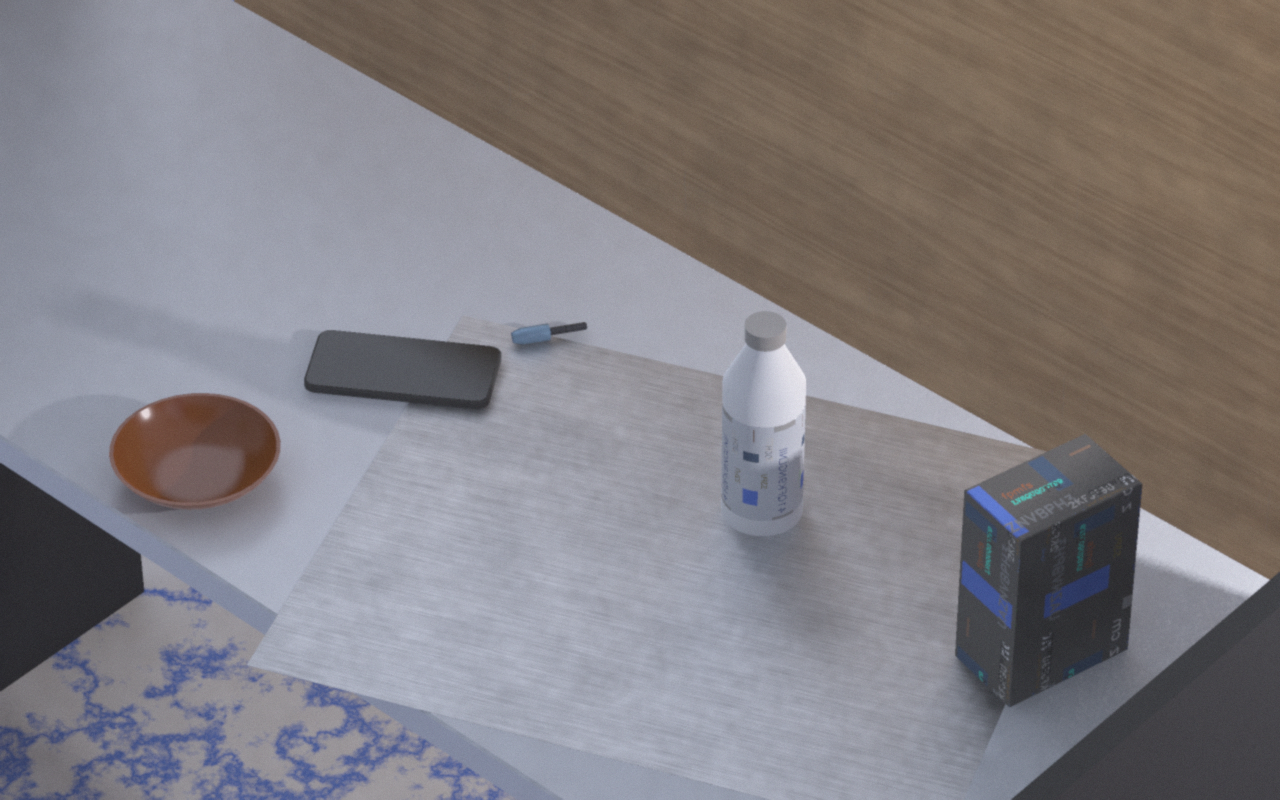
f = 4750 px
(1) distance from camera to the phone seen at column 403, row 369?
Solution: 3.63 m.
(2) distance from camera to the plug seen at column 543, row 332?
Solution: 3.66 m.
(3) distance from camera to the bottle seen at column 763, row 432?
Solution: 3.43 m.
(4) distance from camera to point column 167, row 0?
Solution: 4.01 m.
(5) distance from camera to the box seen at column 1047, row 569?
Solution: 3.29 m.
(6) distance from camera to point column 226, row 438?
Solution: 3.57 m.
